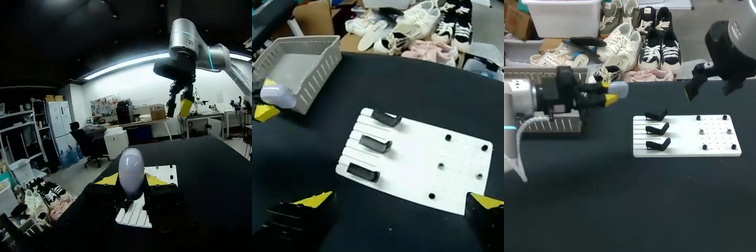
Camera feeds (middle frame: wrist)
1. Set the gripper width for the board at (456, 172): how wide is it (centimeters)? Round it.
16 cm
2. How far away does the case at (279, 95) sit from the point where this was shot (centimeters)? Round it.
18 cm
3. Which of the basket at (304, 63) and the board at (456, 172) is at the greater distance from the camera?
the basket
